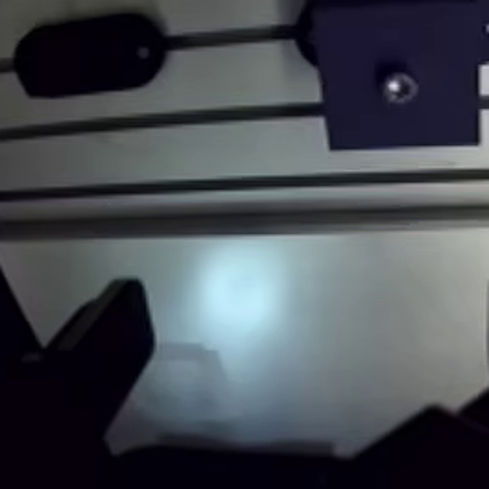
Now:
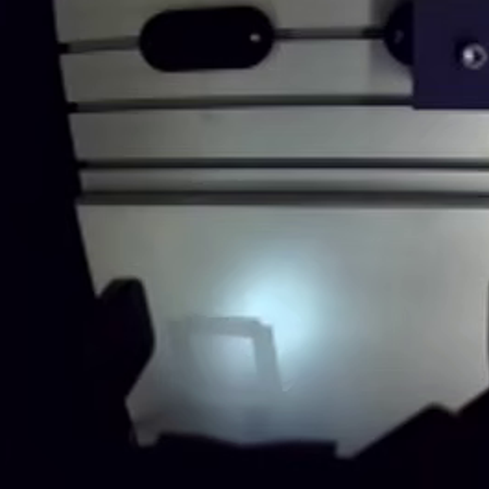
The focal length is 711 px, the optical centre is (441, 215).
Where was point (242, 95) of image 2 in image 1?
[142, 114]
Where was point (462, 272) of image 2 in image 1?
[428, 289]
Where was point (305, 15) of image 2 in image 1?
[199, 17]
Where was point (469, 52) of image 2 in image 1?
[394, 83]
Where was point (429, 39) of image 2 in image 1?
[338, 67]
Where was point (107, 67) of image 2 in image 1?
out of view
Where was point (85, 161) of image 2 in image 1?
out of view
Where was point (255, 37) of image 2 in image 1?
[143, 52]
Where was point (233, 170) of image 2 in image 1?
[147, 195]
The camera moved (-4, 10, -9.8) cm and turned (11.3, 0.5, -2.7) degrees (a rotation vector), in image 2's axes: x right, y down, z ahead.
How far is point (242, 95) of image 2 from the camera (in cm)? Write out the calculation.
Same point in image 1: (142, 114)
Lens distortion: too large to triangulate
Depth: about 51.4 cm
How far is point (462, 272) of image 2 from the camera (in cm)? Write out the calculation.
Same point in image 1: (428, 289)
Lens distortion: small
Without the rotation = (428, 289) rotated by (-11.3, -0.5, 2.7) degrees = (414, 435)
Parallax in y = 435 - 272 = 163 px
Pixels from centre = 435 - 215 = 220 px
Depth = (focal length * move down - pixels from centre * move ahead) / parallax = (711 * 10 - 220 * (-9.8)) / 163 = (7110 - (-2156)) / 163 = 9266 / 163 = 56.8 cm
